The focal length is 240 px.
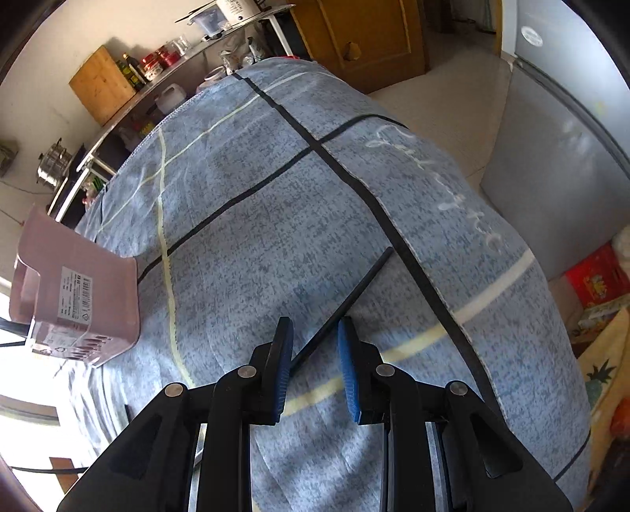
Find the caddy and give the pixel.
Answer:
(78,292)

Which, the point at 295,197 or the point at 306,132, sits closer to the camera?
the point at 295,197

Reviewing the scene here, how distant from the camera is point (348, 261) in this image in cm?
13.7

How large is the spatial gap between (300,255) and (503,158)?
33.55 inches

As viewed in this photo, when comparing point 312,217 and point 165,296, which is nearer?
point 312,217

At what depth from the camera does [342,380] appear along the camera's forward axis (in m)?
0.118

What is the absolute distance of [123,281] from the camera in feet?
0.624

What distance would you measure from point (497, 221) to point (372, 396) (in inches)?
4.95

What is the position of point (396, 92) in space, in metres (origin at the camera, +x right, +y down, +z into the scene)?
(0.511, -1.055, 1.149)

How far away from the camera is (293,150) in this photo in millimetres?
184

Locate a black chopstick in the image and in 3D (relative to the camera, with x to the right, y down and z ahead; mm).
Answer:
[354, 292], at (22, 15, 130)

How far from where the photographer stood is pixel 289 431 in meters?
0.116

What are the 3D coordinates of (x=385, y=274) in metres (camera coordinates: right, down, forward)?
(0.039, 0.005, 0.128)

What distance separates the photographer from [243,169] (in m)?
0.197

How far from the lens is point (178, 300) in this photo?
6.75 inches

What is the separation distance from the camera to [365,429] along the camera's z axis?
10.5 centimetres

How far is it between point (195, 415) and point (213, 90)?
1.429ft

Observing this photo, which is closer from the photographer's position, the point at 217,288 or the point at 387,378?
the point at 387,378

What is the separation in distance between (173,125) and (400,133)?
0.359 metres
